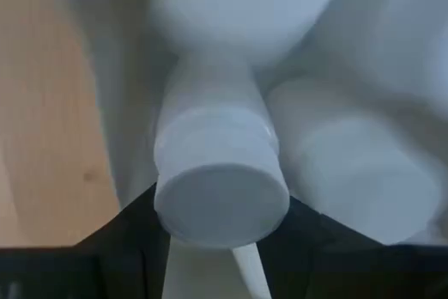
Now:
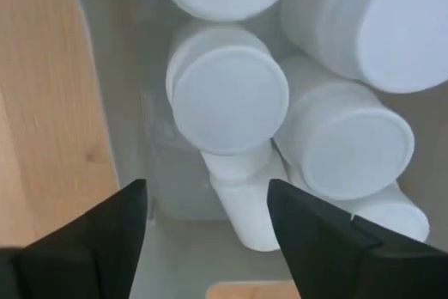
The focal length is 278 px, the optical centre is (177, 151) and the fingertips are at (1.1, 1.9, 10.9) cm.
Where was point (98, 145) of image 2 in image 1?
[97, 169]
